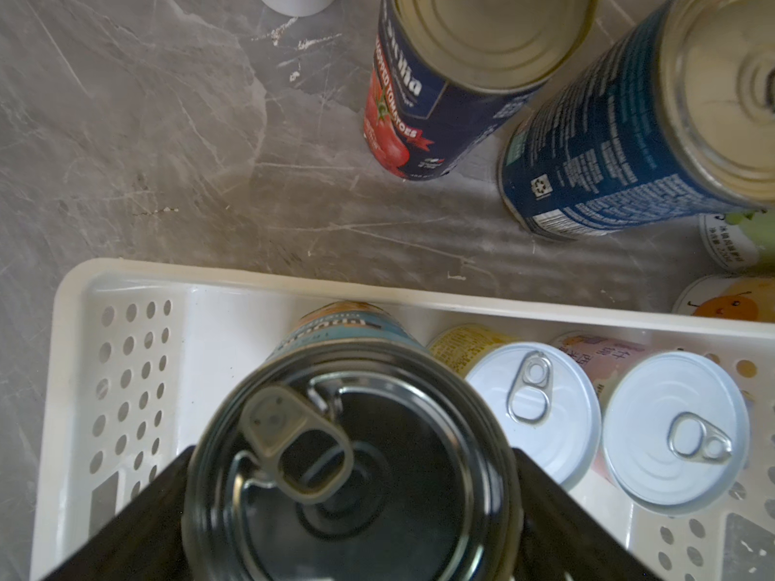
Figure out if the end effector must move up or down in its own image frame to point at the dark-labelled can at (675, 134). Up.
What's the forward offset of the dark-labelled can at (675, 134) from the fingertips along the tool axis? Approximately 5.8 cm.
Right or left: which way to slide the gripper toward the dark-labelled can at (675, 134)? Right.
